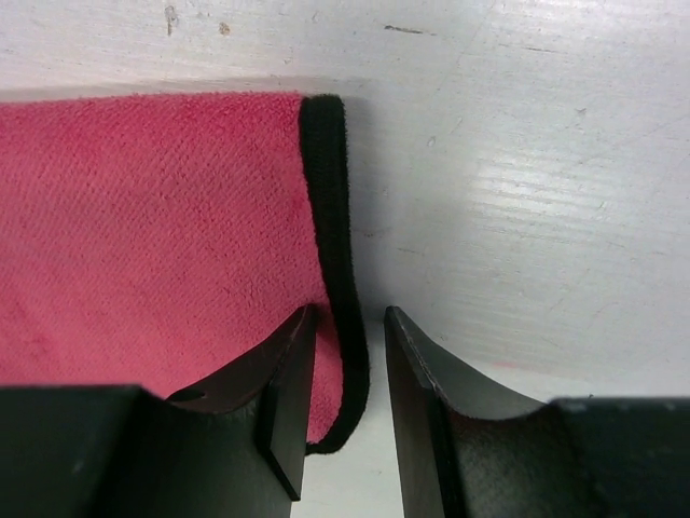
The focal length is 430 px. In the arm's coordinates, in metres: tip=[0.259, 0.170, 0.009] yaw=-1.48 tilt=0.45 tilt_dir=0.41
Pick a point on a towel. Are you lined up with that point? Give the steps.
Towel: at (170, 223)
Where the gripper would land: (349, 316)
Gap right in the image: about -0.058 m
Gap up in the image: about 0.033 m
Image right, in the arm's axes = (cos(yaw), sin(yaw)) = (cos(-1.48), sin(-1.48)) = (0.091, -0.996)
Image up, in the arm's axes = (-sin(yaw), cos(yaw)) = (0.996, 0.091)
Move = gap right * image right + gap up * image up = -0.058 * (0.091, -0.996) + 0.033 * (0.996, 0.091) = (0.028, 0.061) m
Goal = tip + move = (0.259, 0.170) + (0.028, 0.061) = (0.287, 0.231) m
Length of the move = sqrt(0.028^2 + 0.061^2) = 0.067 m
Lined up (within 0.02 m)? 0.067 >= 0.02, so no
